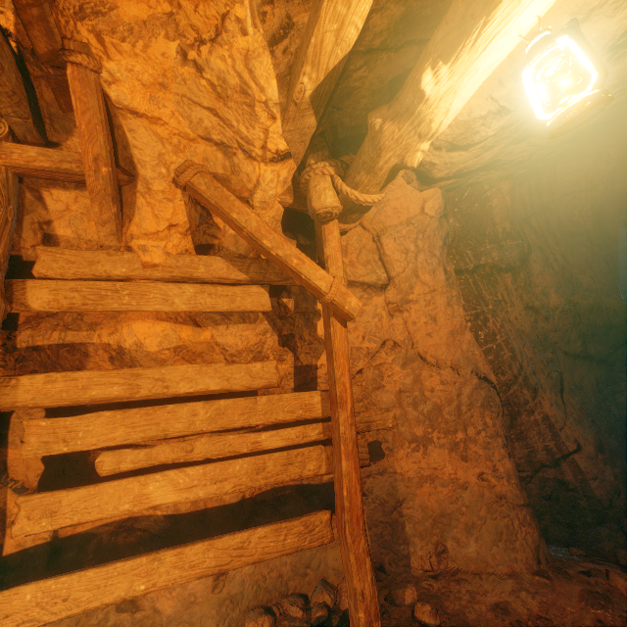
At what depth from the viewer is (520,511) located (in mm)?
3344

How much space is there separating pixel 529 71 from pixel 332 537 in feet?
11.1

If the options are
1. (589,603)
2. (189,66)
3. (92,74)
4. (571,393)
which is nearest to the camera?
(92,74)

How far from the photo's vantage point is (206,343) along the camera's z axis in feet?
9.90

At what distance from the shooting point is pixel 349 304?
278 cm

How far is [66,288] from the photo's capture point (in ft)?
7.97

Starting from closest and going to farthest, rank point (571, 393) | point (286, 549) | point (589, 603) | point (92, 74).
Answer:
point (92, 74), point (286, 549), point (589, 603), point (571, 393)

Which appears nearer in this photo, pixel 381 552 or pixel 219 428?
pixel 219 428

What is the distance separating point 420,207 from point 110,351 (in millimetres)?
3609

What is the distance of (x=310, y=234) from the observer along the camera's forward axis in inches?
140

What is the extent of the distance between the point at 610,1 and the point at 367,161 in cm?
176

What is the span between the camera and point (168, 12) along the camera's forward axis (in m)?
2.00

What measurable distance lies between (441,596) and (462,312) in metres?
3.04

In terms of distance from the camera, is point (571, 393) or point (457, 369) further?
point (571, 393)

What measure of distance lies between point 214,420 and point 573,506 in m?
4.42

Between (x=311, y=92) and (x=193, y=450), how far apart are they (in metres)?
2.84

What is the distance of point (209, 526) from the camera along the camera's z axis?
2.93 meters

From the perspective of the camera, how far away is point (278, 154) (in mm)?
2699

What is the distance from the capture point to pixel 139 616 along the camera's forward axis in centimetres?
276

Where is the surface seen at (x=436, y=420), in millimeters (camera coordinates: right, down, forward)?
(1460, 1274, 3723)

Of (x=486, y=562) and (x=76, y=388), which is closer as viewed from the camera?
(x=76, y=388)

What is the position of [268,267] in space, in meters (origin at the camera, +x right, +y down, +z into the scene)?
(-0.43, -0.44, 3.04)

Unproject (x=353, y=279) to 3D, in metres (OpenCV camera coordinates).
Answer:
(0.47, -0.40, 3.75)
